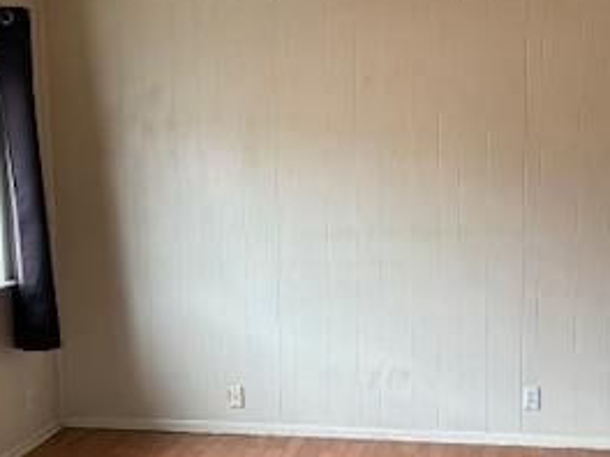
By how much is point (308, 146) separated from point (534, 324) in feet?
4.51

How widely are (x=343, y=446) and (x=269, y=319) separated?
728mm

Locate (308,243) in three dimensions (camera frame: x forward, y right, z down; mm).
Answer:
(5102, 15, 77)

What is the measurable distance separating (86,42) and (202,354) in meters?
1.67

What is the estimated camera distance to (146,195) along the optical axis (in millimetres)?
5232

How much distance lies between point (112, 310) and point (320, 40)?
1.73 meters

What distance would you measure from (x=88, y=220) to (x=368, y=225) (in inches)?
56.7

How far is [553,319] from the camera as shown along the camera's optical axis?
16.1 ft

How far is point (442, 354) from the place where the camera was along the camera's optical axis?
5.02m

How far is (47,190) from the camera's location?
5292 mm

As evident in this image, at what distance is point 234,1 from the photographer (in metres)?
5.05

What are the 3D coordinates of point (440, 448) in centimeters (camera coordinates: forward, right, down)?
(496, 65, 106)

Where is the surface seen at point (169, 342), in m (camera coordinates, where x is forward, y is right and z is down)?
(5.29, -0.70, 0.59)

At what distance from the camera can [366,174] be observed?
16.4ft

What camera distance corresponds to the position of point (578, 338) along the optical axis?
16.0ft

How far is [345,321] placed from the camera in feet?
16.8

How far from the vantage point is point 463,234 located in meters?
4.94

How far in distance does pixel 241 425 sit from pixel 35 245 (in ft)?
4.59
